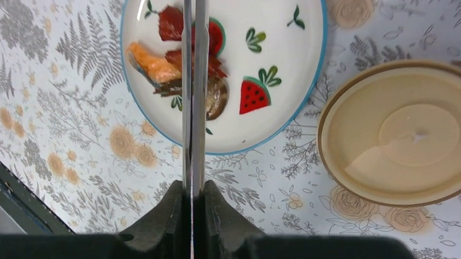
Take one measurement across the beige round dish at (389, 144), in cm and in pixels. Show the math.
Real size ≈ 11.1 cm
Opposite edges: (389, 62), (389, 204)
Size in the image = 204 - 62 = 142 px
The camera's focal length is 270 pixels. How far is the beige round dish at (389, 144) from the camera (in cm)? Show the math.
Distance from the camera = focal length * real size / size in the image = 270 * 11.1 / 142 = 21.1 cm
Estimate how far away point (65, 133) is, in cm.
42.8
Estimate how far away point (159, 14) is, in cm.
26.3
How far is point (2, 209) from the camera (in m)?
0.62
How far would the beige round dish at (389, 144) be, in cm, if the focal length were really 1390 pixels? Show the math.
Distance from the camera = focal length * real size / size in the image = 1390 * 11.1 / 142 = 108.7 cm
